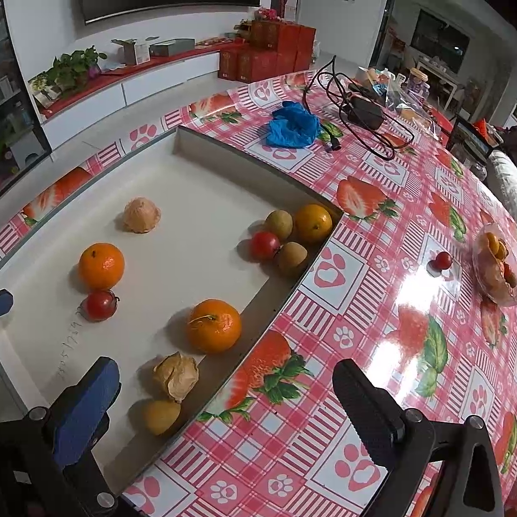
<question>Compared with panning left, does panning the camera right carry more or less chance of the husked physalis blocking the middle of the view?</question>
<answer>less</answer>
<question>Would the centre of the photo get closer to the husked physalis if the husked physalis were nudged slightly rightward?</question>
<answer>yes</answer>
<question>If you cropped rows off the top of the photo one at a time, which of the mandarin at (x=213, y=325) or the small yellow fruit at (x=161, y=416) would disappear first?</question>
<answer>the mandarin</answer>
